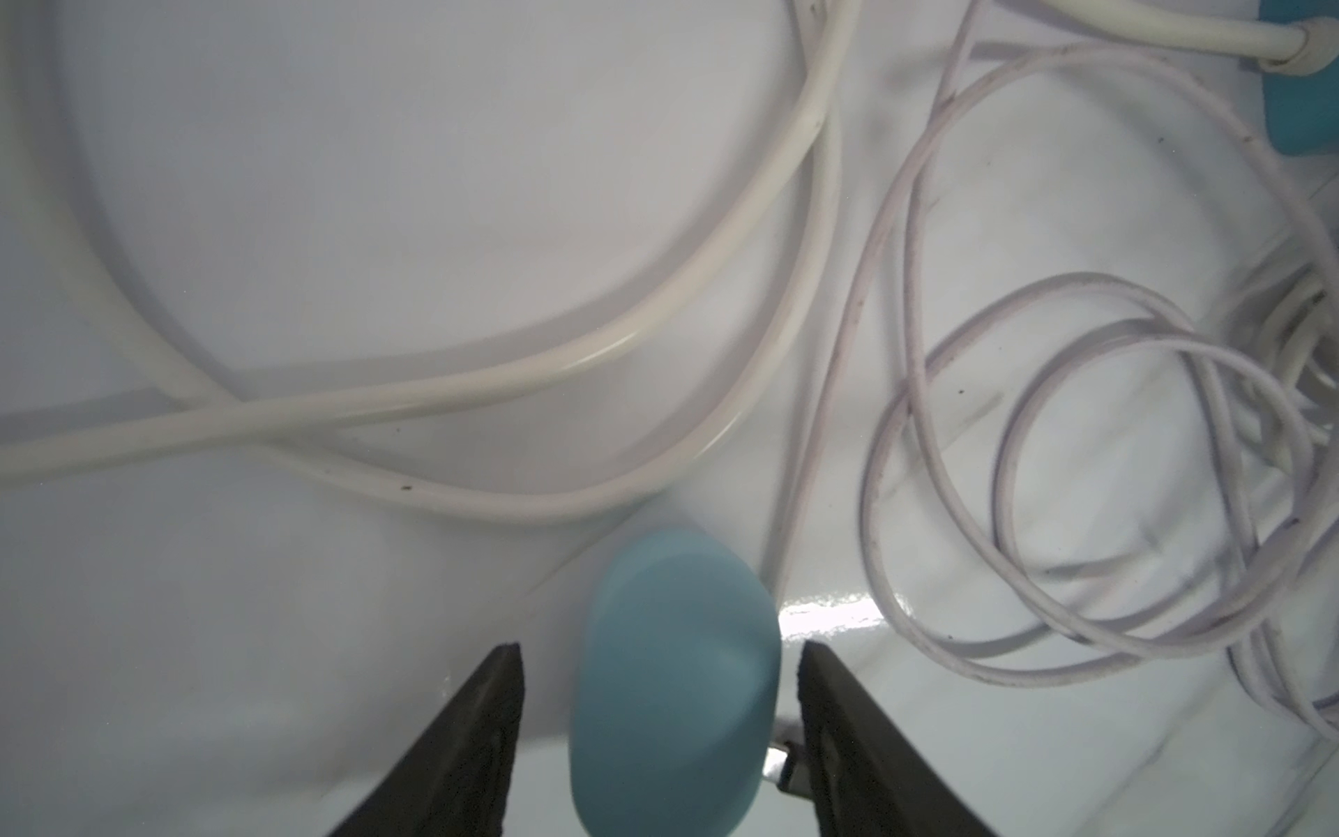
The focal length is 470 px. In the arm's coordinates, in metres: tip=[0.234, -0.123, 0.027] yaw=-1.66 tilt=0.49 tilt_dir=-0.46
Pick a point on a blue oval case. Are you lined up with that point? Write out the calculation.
Blue oval case: at (674, 688)
Going straight down, the gripper lands at: (663, 673)
Gap right in the picture ≈ -0.002 m
Gap up in the picture ≈ 0.006 m (measured parallel to the ground, though from here the point appears below the landing spot)
Picture right, in the arm's axes = (cos(yaw), sin(yaw)) = (cos(-1.66), sin(-1.66)) = (-0.089, -0.996)
Picture up, in the arm's axes = (-sin(yaw), cos(yaw)) = (0.996, -0.089)
Move = gap right * picture right + gap up * picture up = -0.002 * (-0.089, -0.996) + 0.006 * (0.996, -0.089) = (0.006, 0.001) m
Goal = tip + move = (0.234, -0.123) + (0.006, 0.001) = (0.240, -0.122) m
Distance to move = sqrt(0.006^2 + 0.001^2) = 0.006 m
Lined up (within 0.02 m)? 0.006 < 0.02, so yes
